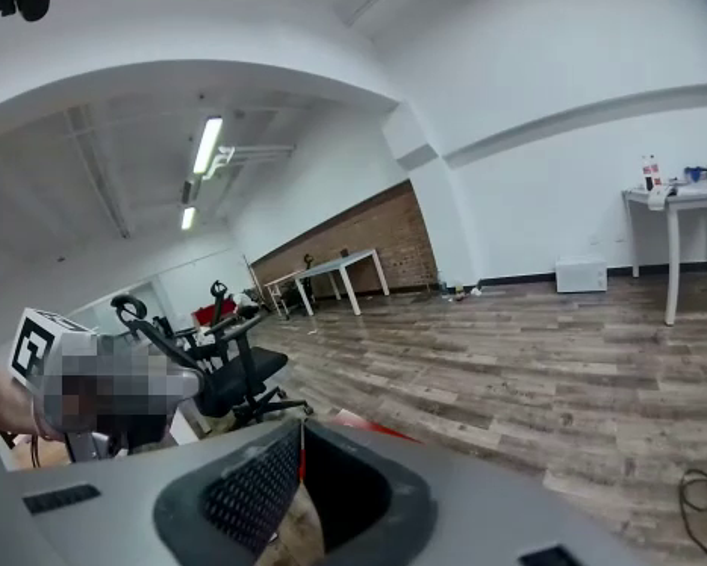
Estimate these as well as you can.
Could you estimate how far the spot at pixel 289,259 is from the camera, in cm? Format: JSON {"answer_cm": 485.1}
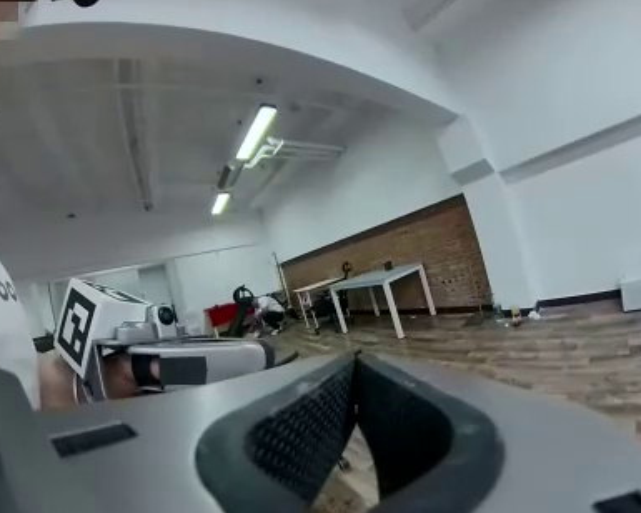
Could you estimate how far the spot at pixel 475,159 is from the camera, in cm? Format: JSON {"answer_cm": 203.3}
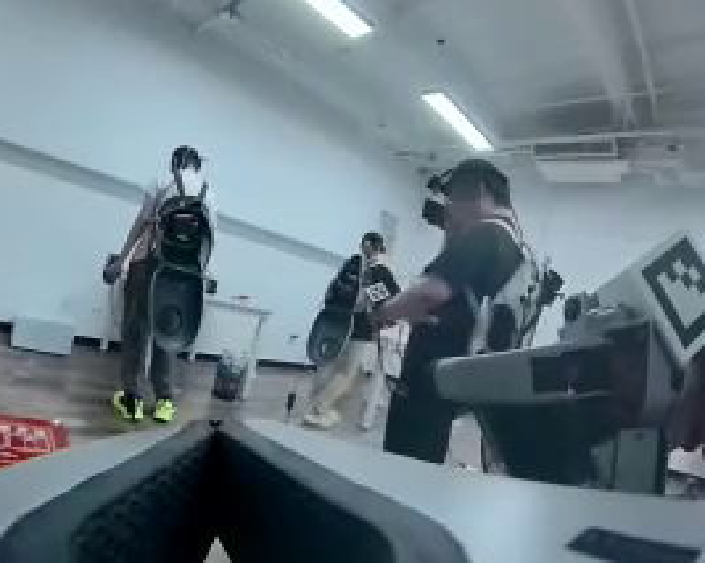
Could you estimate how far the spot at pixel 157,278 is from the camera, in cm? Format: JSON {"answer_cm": 192.6}
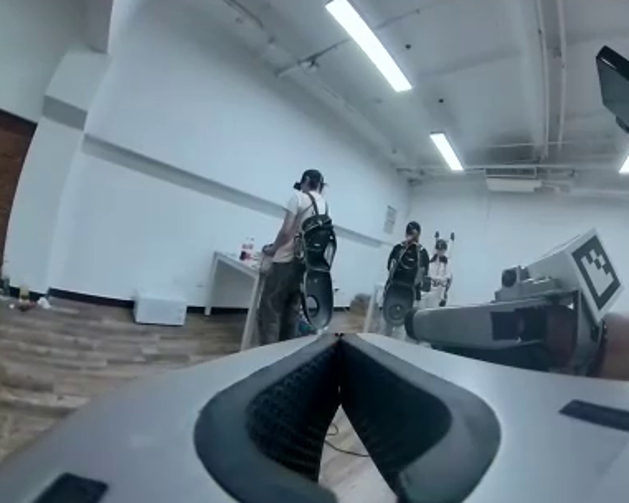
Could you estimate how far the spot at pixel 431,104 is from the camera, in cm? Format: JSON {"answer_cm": 298.8}
